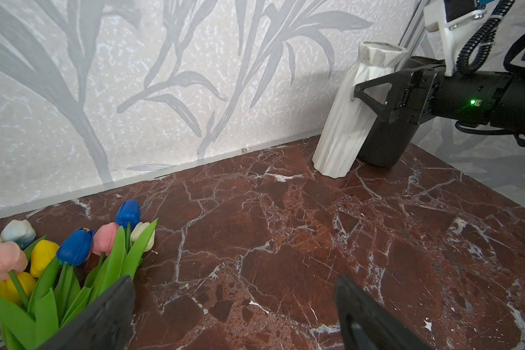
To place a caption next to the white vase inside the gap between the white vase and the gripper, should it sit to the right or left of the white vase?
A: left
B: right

A

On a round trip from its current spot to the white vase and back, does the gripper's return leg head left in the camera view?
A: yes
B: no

A

